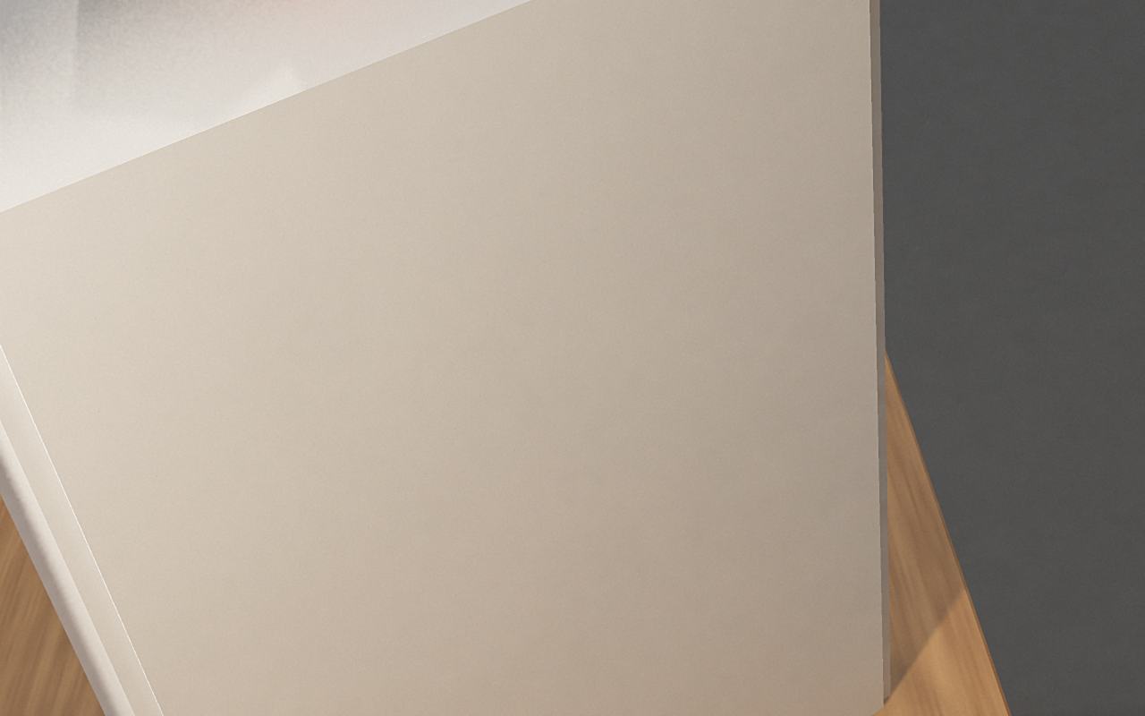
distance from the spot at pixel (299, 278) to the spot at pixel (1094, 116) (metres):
2.31
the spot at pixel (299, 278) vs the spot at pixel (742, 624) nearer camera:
spot at pixel (299, 278)
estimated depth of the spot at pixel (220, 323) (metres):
0.46
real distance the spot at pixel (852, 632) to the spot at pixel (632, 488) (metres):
0.19
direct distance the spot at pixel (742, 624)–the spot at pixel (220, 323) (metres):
0.31
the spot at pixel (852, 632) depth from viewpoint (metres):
0.73
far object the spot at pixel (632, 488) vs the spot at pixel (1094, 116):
spot at pixel (1094, 116)
